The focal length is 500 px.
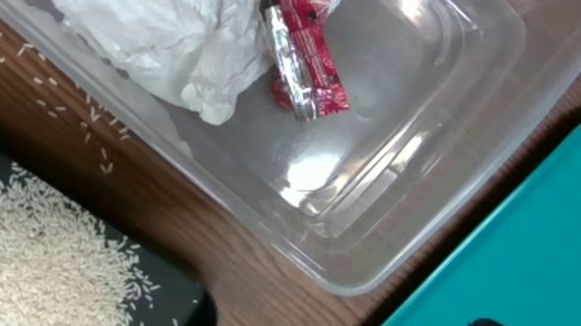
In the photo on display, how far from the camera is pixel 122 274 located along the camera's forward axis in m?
0.314

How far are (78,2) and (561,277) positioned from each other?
347 millimetres

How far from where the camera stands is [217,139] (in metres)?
0.313

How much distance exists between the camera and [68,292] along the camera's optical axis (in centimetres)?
31.1

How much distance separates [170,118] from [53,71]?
0.081 m

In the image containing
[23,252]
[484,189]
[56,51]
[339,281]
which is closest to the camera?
[339,281]

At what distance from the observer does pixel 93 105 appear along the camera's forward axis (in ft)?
1.005

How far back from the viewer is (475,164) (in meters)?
0.236

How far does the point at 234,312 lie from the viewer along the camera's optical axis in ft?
1.083

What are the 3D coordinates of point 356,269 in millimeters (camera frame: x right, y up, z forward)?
(30, -50, 240)

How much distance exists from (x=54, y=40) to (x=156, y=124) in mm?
79

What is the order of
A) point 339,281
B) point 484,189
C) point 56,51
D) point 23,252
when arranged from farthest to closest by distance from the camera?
point 484,189, point 23,252, point 56,51, point 339,281

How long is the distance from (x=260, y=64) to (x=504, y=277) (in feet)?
0.691

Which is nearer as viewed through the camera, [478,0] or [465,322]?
[478,0]

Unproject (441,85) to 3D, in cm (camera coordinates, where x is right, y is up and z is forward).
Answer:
(9.2, 4.8, 32.7)

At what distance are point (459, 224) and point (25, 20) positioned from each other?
11.65 inches

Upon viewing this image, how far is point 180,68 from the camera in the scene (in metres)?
0.279

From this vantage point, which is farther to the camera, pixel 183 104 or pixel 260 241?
pixel 260 241

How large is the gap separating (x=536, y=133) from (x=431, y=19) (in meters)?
0.100

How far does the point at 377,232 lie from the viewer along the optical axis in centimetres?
32.9

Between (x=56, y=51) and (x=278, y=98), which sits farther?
(x=278, y=98)

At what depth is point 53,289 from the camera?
0.309m

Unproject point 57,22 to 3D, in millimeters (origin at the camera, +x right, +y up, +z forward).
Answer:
(-140, 85, 285)
